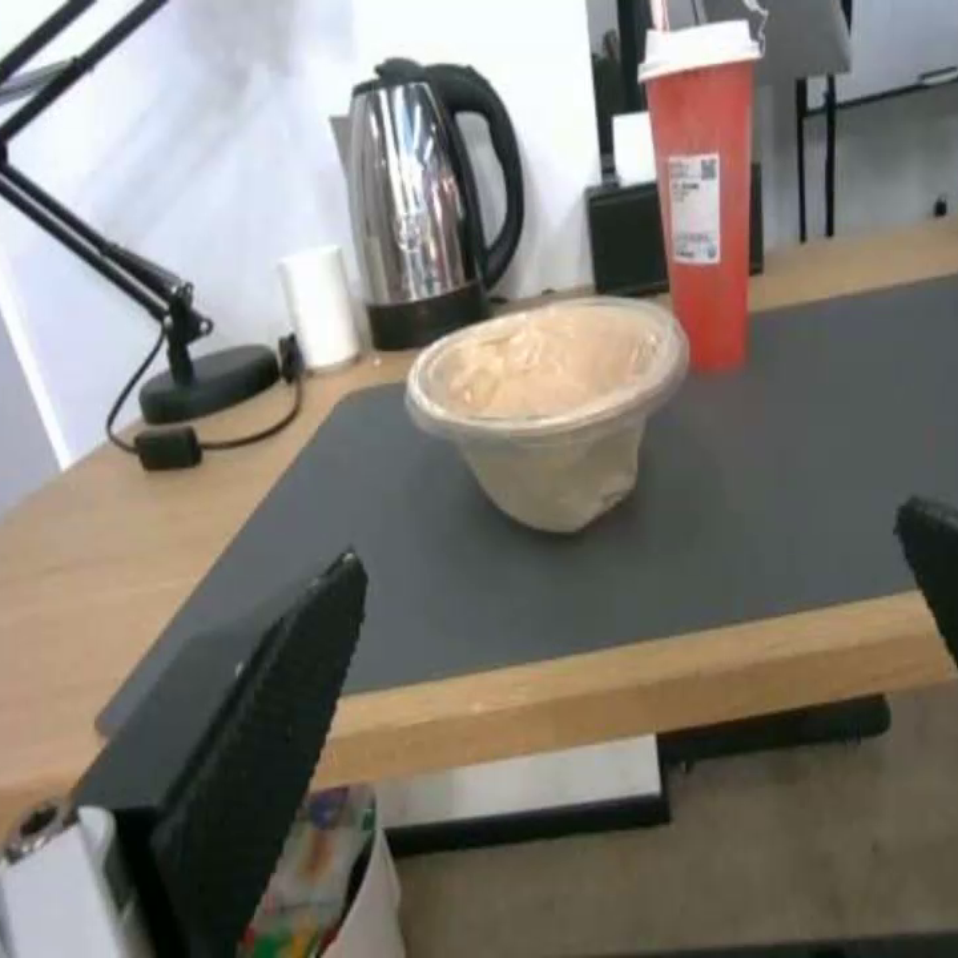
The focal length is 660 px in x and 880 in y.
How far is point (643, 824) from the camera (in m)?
1.164
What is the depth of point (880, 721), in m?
1.272
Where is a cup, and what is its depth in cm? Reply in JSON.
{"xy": [314, 277], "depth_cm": 71.1}
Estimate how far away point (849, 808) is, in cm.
114.9
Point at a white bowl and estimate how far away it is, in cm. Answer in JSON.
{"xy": [562, 363], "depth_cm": 45.1}
